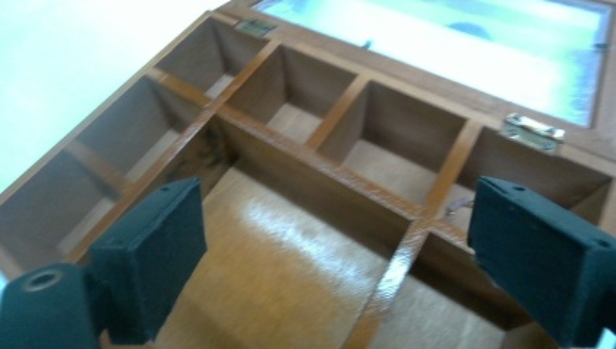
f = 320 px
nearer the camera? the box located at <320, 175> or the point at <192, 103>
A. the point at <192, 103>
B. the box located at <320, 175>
B
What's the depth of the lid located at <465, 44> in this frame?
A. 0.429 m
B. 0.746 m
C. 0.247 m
C
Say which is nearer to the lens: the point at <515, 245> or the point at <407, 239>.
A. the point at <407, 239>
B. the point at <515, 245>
B
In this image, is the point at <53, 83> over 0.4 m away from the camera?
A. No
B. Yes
A
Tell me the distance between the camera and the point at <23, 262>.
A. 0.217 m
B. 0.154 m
B
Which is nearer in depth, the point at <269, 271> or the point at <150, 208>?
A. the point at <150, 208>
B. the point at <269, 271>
A
